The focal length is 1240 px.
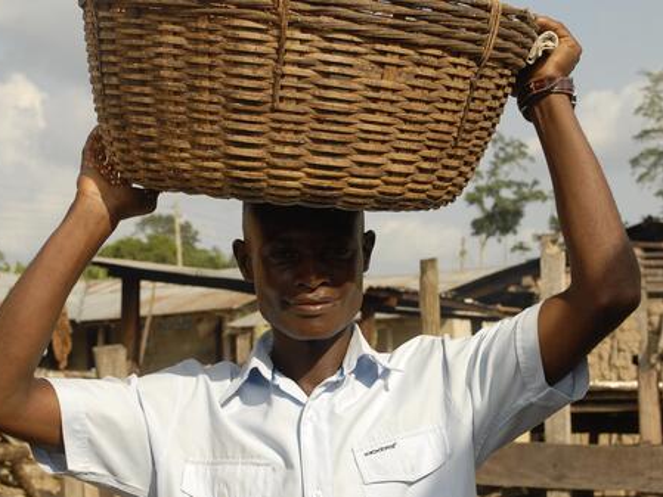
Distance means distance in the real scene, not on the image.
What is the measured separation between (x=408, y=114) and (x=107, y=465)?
840mm

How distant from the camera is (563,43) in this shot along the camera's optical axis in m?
2.18

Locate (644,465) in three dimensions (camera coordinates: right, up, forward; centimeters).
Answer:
(152, -106, 604)

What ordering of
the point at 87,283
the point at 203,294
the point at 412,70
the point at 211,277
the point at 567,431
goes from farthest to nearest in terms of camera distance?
the point at 87,283 → the point at 203,294 → the point at 211,277 → the point at 567,431 → the point at 412,70

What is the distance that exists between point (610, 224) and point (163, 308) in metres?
17.6

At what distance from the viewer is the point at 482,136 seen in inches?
85.9

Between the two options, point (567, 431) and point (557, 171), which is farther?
point (567, 431)

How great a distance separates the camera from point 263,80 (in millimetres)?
1943

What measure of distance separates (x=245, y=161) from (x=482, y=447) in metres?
0.67

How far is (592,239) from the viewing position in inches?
79.2

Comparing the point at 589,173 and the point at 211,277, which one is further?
the point at 211,277

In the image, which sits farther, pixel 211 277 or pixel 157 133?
pixel 211 277

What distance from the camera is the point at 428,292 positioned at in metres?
7.54

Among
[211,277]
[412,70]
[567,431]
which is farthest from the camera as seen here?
[211,277]

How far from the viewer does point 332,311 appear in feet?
7.20

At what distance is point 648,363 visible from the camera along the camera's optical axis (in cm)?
825

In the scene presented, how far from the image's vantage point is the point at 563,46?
2171 millimetres

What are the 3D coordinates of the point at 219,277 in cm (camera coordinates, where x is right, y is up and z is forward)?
(-112, -29, 1240)

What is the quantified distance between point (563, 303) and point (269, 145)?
1.78ft

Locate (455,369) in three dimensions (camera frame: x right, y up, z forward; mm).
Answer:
(219, -213, 2190)

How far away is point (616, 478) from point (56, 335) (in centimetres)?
907

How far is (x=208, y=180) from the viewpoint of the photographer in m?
2.01

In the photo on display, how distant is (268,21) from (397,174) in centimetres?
33
